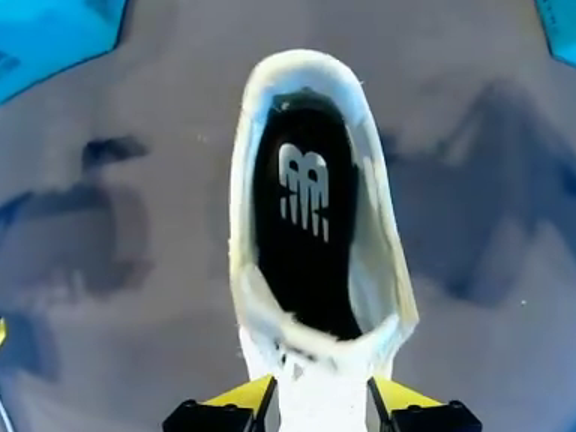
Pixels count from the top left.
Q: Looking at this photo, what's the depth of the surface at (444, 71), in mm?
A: 215 mm
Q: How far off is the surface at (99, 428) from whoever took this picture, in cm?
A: 25.8 cm
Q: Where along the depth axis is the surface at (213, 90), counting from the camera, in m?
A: 0.226 m
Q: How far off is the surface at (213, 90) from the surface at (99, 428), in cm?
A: 37.3 cm
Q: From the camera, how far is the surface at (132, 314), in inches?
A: 9.6 in
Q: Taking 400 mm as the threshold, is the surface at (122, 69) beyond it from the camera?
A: no
